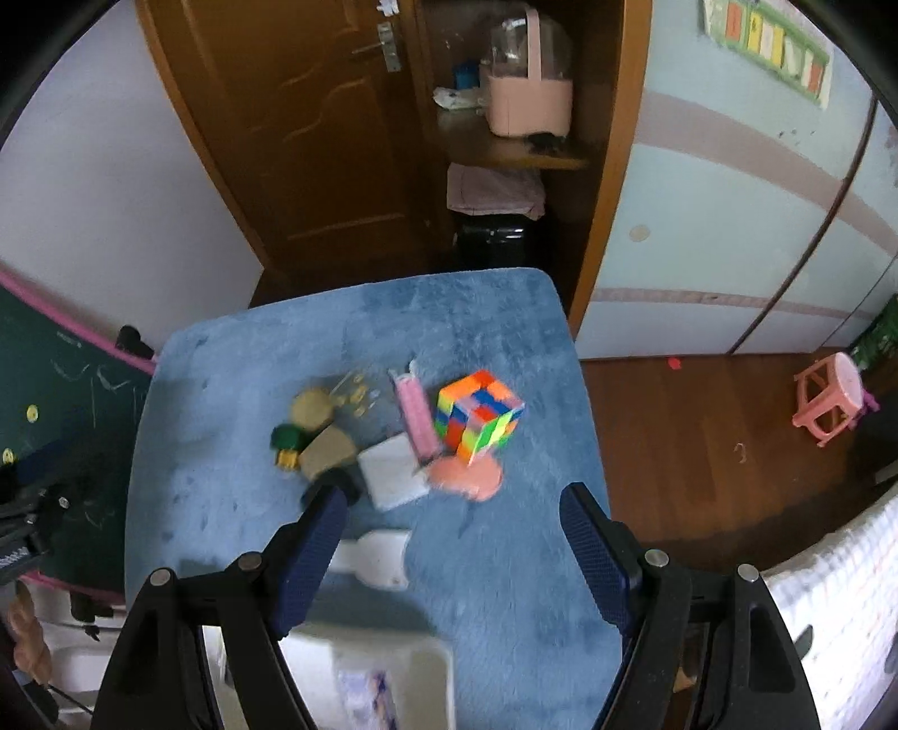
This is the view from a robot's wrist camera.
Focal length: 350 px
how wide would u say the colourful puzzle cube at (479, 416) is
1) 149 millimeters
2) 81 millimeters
2
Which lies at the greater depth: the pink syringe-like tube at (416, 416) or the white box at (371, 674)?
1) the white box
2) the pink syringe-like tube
2
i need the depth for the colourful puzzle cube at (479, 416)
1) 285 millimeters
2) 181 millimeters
1
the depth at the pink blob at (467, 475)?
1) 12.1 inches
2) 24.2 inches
1
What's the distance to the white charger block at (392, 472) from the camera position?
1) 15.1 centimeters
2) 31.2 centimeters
2
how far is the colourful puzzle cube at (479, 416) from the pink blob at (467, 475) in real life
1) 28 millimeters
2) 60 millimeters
2
